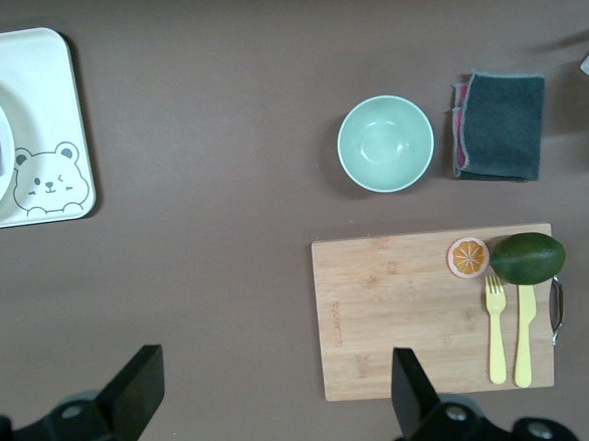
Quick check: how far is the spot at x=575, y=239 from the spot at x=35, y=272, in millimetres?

The distance is about 794 millimetres.

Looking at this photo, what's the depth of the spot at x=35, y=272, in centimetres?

Approximately 60.1 centimetres.

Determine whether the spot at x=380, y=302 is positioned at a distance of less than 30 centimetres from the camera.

no

